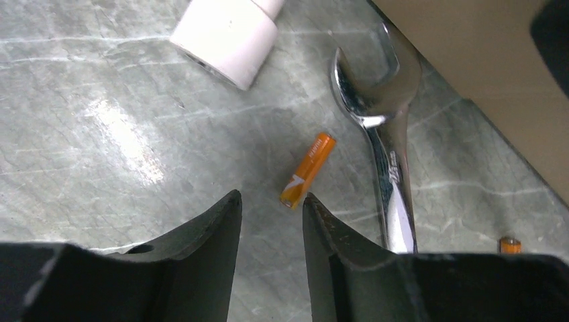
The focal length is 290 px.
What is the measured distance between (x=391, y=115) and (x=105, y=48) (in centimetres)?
14.6

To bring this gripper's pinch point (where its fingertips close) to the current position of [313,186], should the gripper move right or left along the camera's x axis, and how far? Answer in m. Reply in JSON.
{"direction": "right", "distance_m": 0.023}

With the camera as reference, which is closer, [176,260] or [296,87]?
[176,260]

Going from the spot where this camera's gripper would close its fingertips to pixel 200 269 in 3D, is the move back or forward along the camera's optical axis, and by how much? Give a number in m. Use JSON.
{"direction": "back", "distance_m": 0.067}

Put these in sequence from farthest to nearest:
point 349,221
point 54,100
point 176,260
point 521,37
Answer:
point 349,221, point 54,100, point 521,37, point 176,260

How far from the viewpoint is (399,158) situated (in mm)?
161

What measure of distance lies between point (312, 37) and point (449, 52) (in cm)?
6.6

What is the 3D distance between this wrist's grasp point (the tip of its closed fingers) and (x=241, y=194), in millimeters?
19

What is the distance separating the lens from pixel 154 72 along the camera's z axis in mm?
141

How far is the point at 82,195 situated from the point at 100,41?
0.076 m

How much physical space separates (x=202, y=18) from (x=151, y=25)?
0.045 m

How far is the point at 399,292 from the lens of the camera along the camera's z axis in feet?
0.134

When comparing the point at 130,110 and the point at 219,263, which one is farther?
the point at 130,110

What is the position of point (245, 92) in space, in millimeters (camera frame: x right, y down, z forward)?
(-19, -36, 149)

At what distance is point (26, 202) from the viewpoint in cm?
14.3

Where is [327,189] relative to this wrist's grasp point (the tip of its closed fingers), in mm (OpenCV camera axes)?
(31, -2, 16)

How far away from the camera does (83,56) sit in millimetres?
135

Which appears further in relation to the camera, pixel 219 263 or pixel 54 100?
pixel 54 100

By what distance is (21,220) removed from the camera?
5.67 inches

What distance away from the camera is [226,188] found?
6.16 inches

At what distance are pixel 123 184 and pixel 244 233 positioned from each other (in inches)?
2.71

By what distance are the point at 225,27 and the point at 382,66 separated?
9.0 centimetres

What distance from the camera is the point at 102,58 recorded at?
136mm

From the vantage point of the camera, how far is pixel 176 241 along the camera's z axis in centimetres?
8.3

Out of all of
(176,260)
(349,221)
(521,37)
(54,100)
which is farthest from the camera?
(349,221)

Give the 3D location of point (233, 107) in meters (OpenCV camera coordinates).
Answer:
(-0.026, -0.028, 0.149)

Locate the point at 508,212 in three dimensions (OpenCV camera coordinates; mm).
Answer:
(147, 32, 187)
